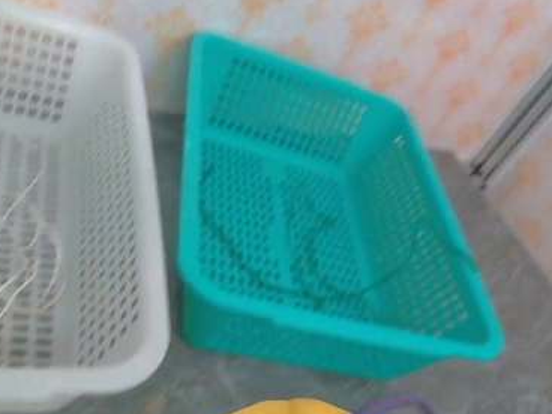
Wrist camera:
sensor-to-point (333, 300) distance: 0.555 m
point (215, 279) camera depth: 0.512 m
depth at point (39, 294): 0.425 m
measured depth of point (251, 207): 0.600 m
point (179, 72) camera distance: 0.634 m
